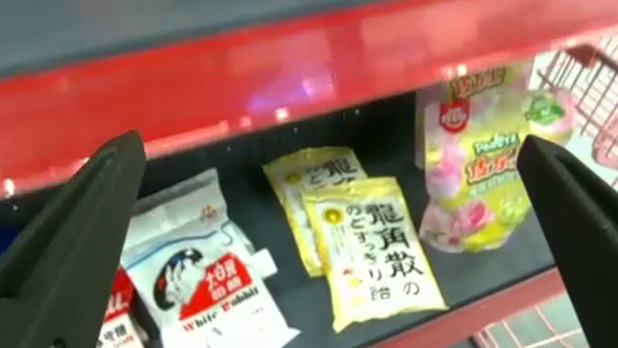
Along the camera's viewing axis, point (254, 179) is 67 centimetres out.
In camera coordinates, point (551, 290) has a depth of 62 centimetres.
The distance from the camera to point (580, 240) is 10 centimetres.
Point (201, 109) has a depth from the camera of 20 centimetres.
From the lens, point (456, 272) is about 59 centimetres away.
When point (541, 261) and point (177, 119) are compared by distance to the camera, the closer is point (177, 119).
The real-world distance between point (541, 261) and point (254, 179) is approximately 38 centimetres.
